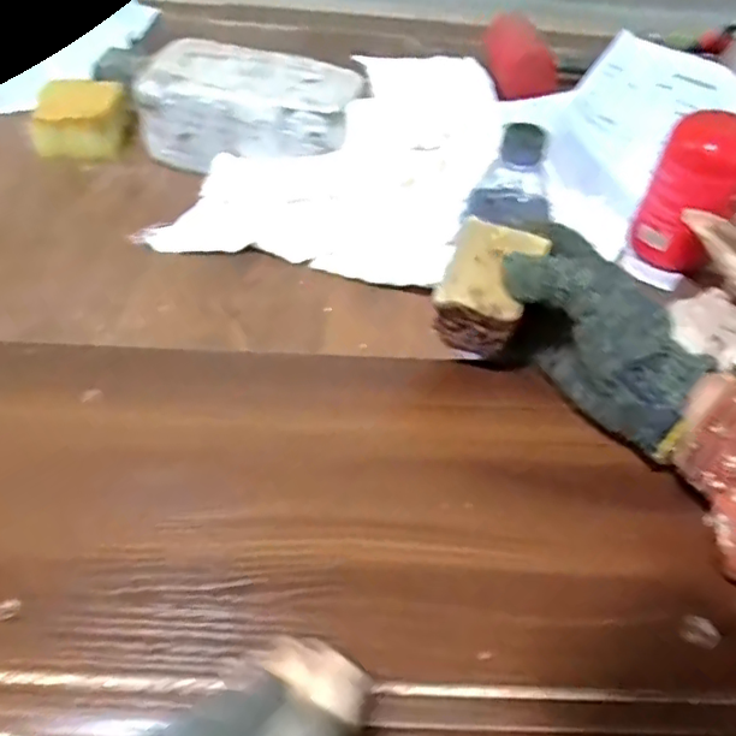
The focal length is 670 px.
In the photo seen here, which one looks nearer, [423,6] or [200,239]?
[200,239]

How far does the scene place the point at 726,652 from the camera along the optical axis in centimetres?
30.6

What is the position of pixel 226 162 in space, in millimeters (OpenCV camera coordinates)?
(-147, -213, 694)

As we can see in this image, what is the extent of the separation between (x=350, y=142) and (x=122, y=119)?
0.952ft

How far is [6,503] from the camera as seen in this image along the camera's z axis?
1.120 ft

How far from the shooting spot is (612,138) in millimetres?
733

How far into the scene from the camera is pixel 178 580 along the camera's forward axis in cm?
31.8

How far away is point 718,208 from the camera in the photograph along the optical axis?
600 mm

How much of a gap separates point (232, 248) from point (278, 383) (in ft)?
0.952

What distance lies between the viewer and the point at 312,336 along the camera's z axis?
584 mm

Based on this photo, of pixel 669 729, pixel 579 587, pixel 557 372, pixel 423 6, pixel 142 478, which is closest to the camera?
pixel 669 729

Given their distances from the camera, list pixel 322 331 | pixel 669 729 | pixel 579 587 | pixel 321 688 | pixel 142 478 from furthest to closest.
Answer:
pixel 322 331, pixel 142 478, pixel 579 587, pixel 669 729, pixel 321 688

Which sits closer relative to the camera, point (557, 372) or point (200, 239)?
point (557, 372)

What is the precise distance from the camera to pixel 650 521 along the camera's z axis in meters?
0.350

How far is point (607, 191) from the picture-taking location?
73.6 cm

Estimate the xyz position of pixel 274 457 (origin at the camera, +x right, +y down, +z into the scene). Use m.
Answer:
(-0.050, 0.048, 0.362)

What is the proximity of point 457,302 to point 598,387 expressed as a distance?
0.286ft

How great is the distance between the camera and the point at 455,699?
28.9cm

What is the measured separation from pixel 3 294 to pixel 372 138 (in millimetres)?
378

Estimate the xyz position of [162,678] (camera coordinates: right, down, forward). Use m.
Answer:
(-0.088, 0.134, 0.289)

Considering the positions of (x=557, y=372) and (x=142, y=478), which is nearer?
(x=142, y=478)

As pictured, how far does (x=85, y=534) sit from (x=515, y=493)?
0.726 ft
